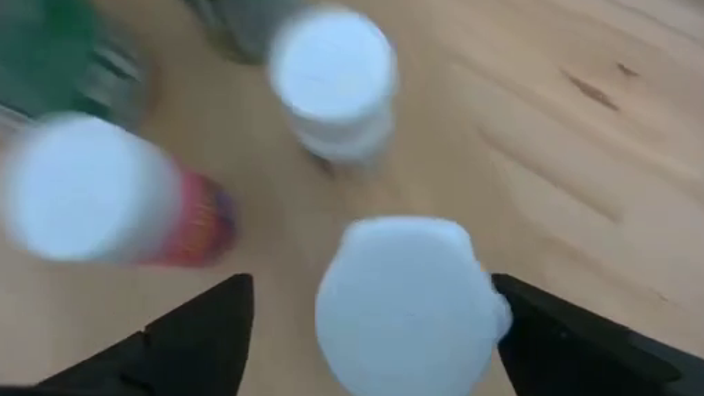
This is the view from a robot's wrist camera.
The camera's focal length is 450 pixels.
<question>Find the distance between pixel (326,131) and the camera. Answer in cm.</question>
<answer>12.9 cm</answer>
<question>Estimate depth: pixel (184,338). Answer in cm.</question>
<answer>6.9 cm</answer>
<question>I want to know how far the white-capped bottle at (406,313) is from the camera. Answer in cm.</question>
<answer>8.1 cm</answer>
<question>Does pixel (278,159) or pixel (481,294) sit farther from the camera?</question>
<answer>Pixel (278,159)</answer>
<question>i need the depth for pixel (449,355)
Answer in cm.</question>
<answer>8.0 cm</answer>
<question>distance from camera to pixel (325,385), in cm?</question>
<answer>17.2 cm</answer>
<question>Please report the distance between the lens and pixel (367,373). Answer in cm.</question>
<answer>8.1 cm</answer>
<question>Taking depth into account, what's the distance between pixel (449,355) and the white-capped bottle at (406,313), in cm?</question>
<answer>1.1 cm</answer>
